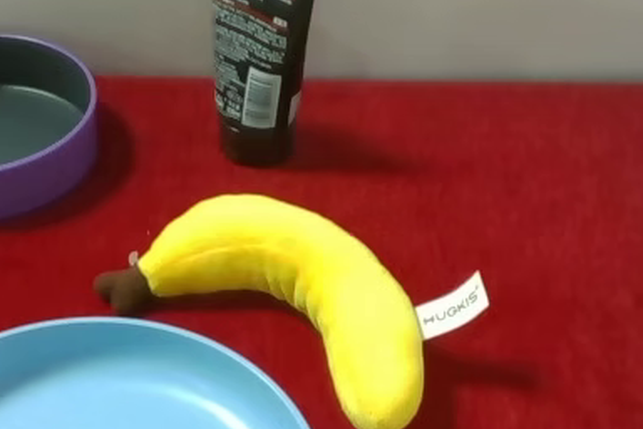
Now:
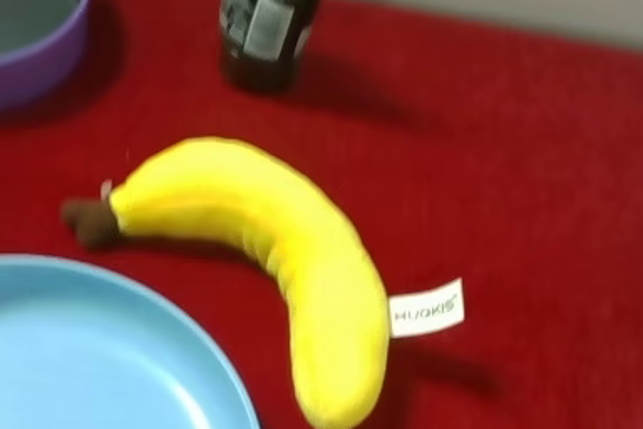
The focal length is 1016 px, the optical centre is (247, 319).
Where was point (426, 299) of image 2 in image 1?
[450, 298]
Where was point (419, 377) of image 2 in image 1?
[458, 381]
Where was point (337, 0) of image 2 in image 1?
[321, 82]
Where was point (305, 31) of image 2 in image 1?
[295, 97]
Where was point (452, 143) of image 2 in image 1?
[450, 180]
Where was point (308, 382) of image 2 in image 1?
[352, 392]
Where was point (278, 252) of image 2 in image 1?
[303, 281]
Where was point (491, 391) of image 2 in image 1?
[531, 384]
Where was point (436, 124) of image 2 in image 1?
[431, 167]
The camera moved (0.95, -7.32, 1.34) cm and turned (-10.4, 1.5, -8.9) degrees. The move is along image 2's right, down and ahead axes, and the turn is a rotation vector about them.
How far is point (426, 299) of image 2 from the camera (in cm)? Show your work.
Same point in image 1: (450, 298)
Lens distortion: small
Corrected for the turn = (450, 298) rotated by (10.4, -1.5, 8.9) degrees = (441, 142)
Disparity in y = 142 - 299 = -157 px
Pixels from centre = 142 - 319 = -177 px
Depth = (focal length × move down - pixels from centre × move ahead) / disparity = (1016 × (-7.32) - (-177) × 1.34) / (-157) = (-7437.12 - (-237.18)) / (-157) = -7199.94 / (-157) = 45.9 cm
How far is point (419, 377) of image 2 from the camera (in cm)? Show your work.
Same point in image 1: (458, 381)
Lens distortion: small
Corrected for the turn = (458, 381) rotated by (10.4, -1.5, 8.9) degrees = (433, 227)
Disparity in y = 227 - 377 = -150 px
Pixels from centre = 227 - 319 = -92 px
Depth = (focal length × move down - pixels from centre × move ahead) / disparity = (1016 × (-7.32) - (-92) × 1.34) / (-150) = (-7437.12 - (-123.28)) / (-150) = -7313.84 / (-150) = 48.8 cm
